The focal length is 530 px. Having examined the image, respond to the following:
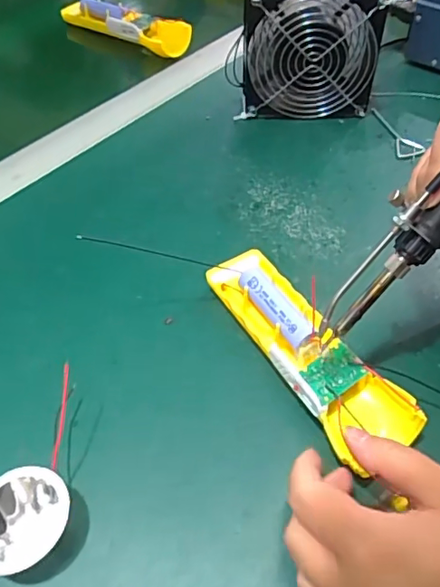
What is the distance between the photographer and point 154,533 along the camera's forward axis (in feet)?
0.946

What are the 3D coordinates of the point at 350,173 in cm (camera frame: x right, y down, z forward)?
(11.5, -10.6, 44.5)

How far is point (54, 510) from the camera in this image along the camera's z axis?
0.892ft

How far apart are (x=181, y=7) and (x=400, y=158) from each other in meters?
0.866

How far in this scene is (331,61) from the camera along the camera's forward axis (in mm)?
442

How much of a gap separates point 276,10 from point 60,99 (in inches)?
33.64

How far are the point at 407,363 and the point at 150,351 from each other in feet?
0.545

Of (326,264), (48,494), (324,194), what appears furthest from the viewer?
(324,194)

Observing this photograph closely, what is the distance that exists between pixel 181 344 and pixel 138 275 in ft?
0.203

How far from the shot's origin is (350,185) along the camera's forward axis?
0.435m

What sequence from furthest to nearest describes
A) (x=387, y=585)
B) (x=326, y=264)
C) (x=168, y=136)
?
1. (x=168, y=136)
2. (x=326, y=264)
3. (x=387, y=585)

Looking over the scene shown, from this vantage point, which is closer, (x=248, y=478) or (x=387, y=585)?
(x=387, y=585)

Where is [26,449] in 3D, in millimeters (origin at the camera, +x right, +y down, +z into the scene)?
(-106, 86, 322)

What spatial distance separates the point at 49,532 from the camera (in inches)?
10.47

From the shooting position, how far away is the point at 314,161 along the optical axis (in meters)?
0.456

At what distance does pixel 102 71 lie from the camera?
3.625 feet

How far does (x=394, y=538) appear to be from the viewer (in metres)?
0.211

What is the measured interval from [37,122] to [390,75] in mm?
883

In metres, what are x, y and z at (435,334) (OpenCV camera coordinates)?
(0.147, 0.027, 0.348)

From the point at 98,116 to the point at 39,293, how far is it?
8.08 inches

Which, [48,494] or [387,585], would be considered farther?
[48,494]

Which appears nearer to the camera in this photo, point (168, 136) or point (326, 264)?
point (326, 264)

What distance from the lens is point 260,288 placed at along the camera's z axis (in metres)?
0.338
